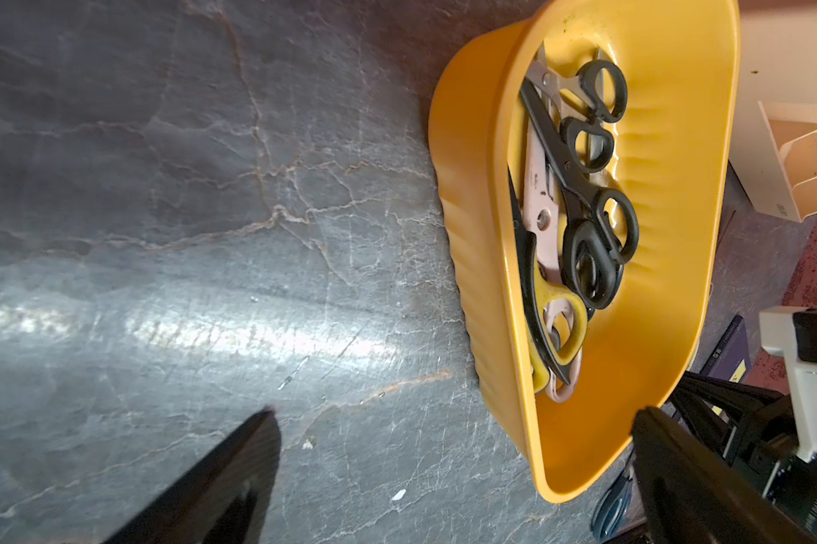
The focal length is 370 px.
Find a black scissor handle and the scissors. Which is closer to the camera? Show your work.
Black scissor handle: pixel (592, 68), depth ≈ 20.1 cm
Scissors: pixel (596, 256), depth ≈ 23.4 cm
Compare the depths: 20.1 < 23.4
Closer: black scissor handle
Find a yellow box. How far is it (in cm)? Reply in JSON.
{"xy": [658, 13], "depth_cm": 18.2}
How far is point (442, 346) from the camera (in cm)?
21.2
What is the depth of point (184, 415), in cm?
14.3
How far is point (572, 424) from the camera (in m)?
0.243
